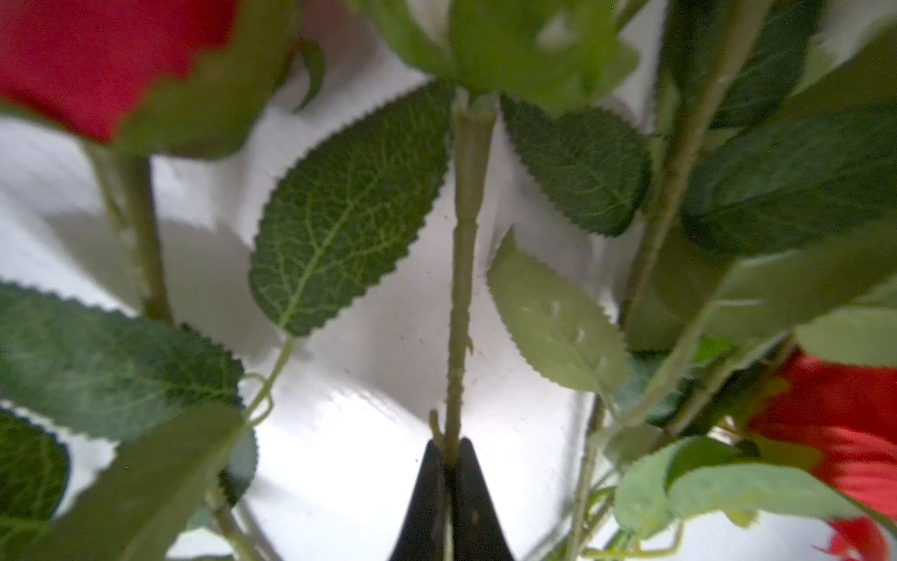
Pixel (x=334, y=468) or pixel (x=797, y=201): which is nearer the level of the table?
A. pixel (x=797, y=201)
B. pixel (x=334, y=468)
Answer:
B
